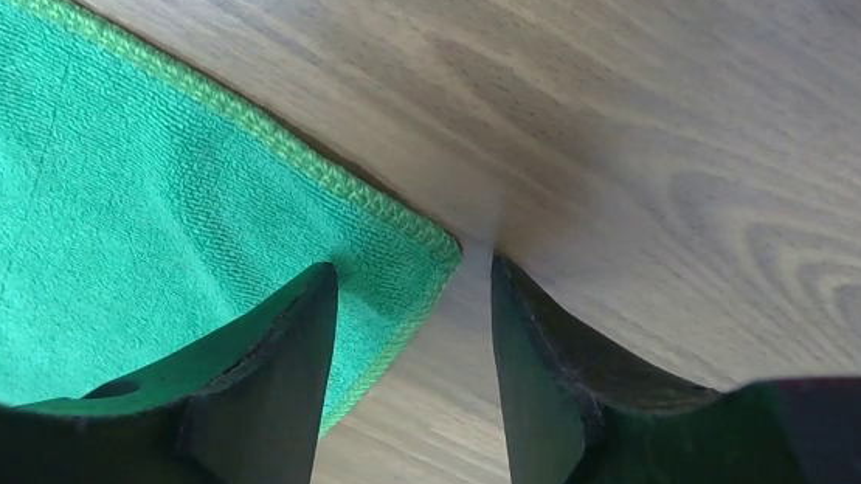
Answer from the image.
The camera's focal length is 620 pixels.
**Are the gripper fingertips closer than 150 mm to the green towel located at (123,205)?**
yes

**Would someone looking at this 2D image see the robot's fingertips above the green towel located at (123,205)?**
no

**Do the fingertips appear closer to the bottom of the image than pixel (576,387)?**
no

